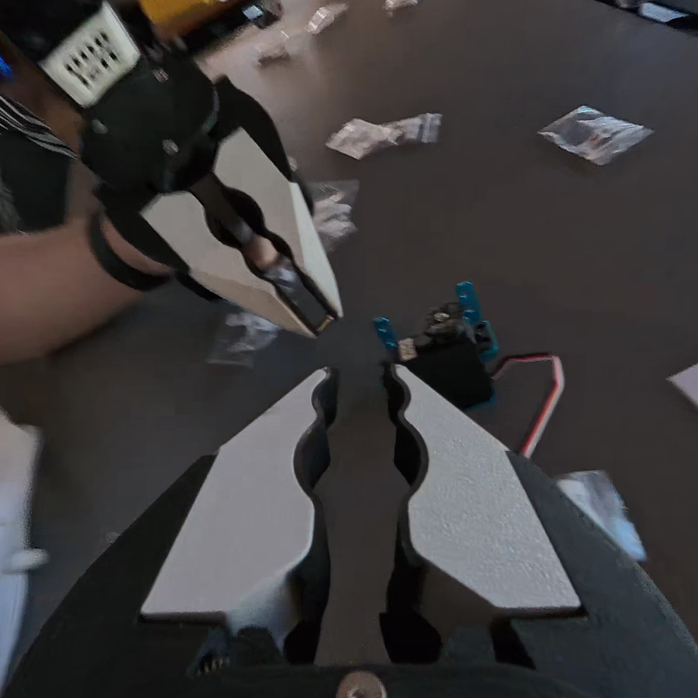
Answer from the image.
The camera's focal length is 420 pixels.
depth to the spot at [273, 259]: 0.273 meters
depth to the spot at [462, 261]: 0.283 meters
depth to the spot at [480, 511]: 0.075 meters
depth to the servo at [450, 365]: 0.193 meters
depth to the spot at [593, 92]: 0.333 meters
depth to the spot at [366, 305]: 0.291 meters
